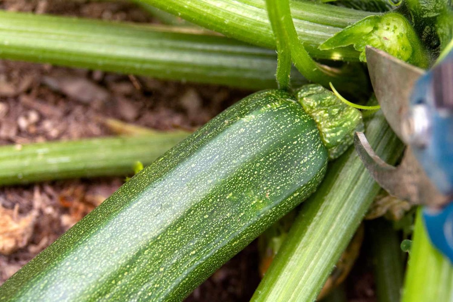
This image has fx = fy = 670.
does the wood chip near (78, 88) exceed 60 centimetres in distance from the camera no
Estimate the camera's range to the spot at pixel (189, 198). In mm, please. Somewhere near 312 millimetres.
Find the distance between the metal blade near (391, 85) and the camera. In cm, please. Roughly 28.6 centimetres.
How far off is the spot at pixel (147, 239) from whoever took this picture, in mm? Looks like 307 millimetres.
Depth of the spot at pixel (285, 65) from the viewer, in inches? Somewhere near 12.9 inches.
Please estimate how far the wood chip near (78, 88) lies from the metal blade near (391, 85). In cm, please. I'd say 24.1 centimetres.
